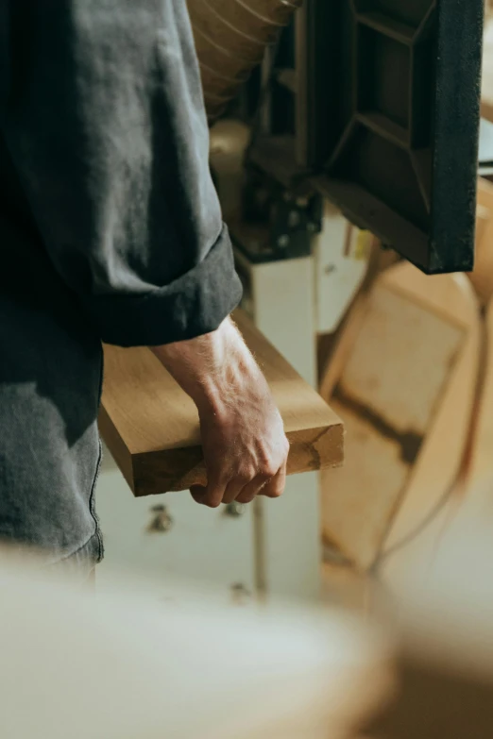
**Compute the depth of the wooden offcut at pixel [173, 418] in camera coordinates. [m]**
Seen from the camera, the wooden offcut at pixel [173, 418] lies at a depth of 1.225 meters.

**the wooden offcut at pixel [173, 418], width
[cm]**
The wooden offcut at pixel [173, 418] has a width of 20.0 centimeters.

